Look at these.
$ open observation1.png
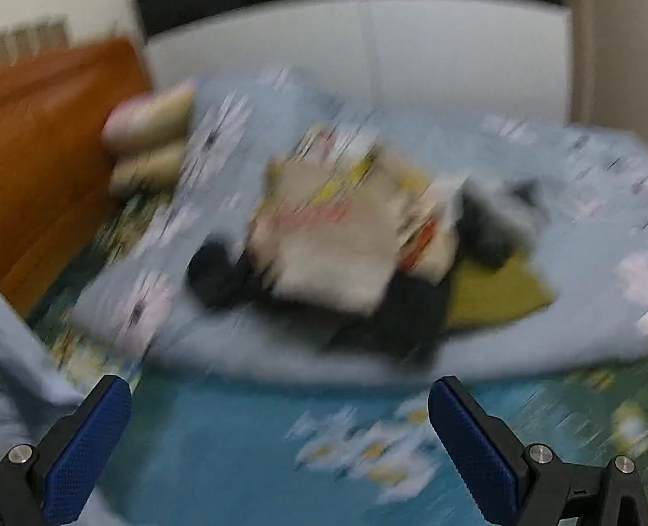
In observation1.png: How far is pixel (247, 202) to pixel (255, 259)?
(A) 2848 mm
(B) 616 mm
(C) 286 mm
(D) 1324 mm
C
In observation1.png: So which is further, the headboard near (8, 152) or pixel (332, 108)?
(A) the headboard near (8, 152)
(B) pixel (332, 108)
B
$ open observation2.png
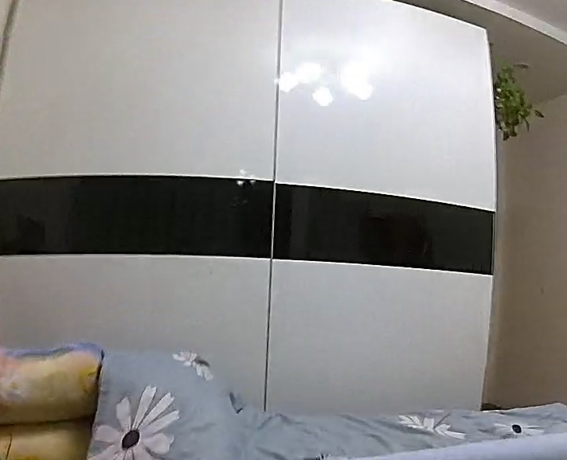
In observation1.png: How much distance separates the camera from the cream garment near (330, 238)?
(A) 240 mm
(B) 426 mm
B
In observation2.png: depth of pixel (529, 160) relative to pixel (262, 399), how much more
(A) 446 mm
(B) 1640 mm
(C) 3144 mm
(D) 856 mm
B
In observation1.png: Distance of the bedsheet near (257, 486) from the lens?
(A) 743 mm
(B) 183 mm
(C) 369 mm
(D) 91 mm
C
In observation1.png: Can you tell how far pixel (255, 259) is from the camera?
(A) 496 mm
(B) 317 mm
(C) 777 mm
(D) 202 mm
A
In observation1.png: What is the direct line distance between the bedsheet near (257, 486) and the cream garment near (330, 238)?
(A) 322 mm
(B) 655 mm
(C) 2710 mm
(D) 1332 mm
A
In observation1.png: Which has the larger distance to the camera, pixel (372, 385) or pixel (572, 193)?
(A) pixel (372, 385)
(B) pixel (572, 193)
B
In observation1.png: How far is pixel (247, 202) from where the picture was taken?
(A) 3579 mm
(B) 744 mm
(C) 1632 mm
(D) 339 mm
B
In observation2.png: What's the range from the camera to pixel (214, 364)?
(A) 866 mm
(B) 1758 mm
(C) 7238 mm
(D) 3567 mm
B
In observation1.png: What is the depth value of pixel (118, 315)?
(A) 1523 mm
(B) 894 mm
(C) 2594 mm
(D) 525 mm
D
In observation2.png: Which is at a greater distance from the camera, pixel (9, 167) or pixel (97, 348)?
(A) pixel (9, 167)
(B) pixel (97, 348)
A
